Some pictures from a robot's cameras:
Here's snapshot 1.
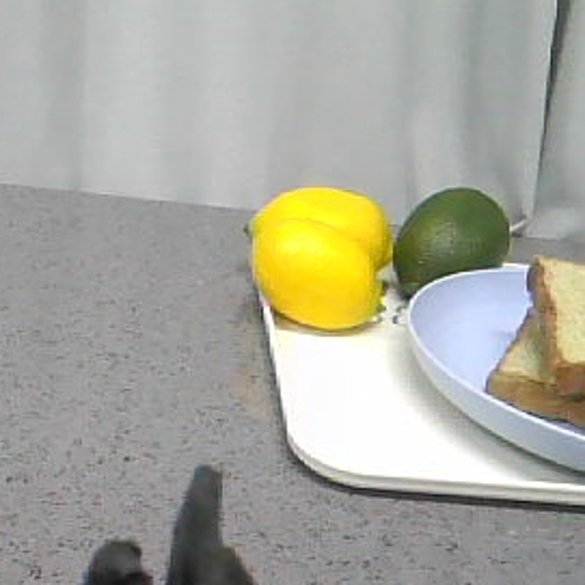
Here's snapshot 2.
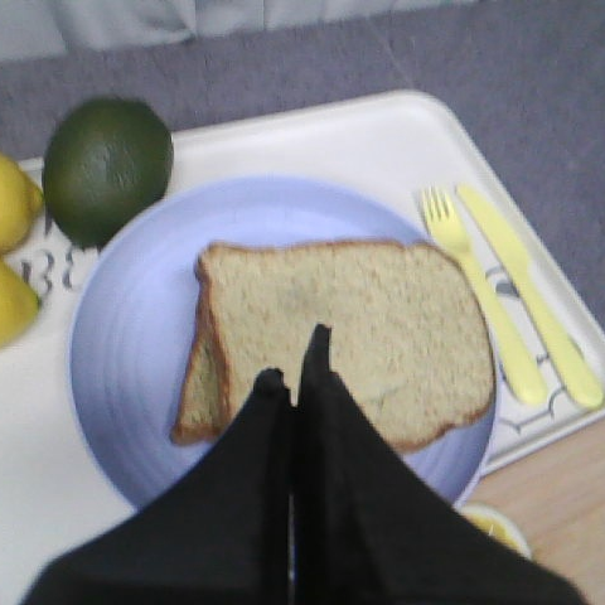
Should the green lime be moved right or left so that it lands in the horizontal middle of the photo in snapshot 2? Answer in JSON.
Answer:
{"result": "right"}
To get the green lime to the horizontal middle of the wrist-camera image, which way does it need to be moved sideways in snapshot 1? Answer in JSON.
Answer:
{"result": "left"}
